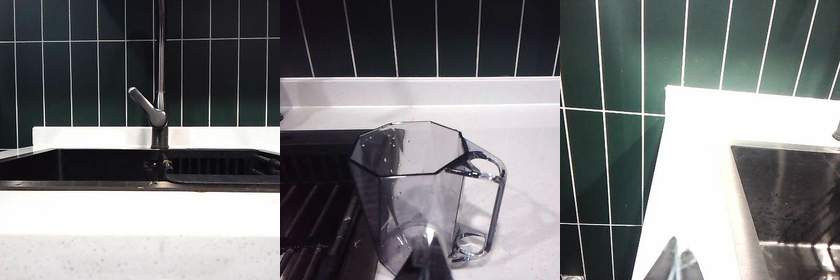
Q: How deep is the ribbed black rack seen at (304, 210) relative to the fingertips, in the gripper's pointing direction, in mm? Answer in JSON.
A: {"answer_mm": 191}
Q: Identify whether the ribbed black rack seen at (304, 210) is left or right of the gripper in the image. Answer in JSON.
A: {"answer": "left"}
